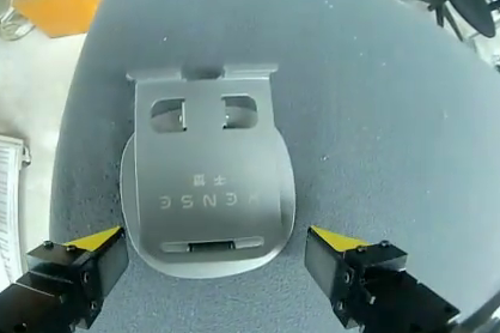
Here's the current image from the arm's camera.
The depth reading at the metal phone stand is 10.1 cm.
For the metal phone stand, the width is 8.6 cm.
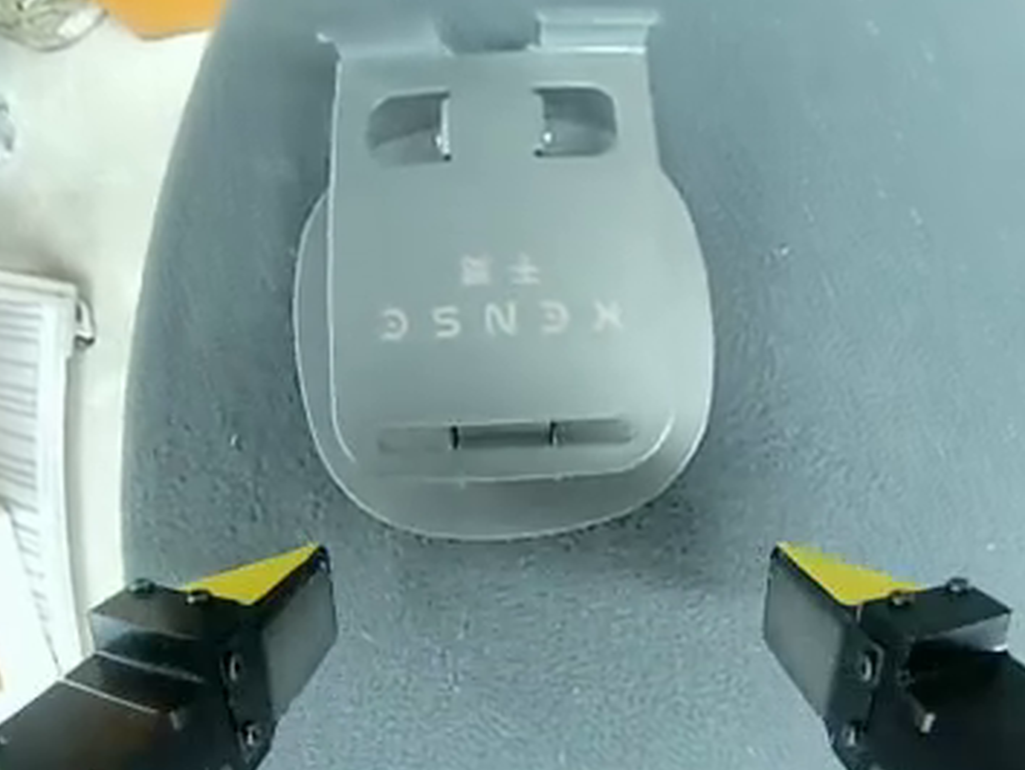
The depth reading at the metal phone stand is 10.2 cm.
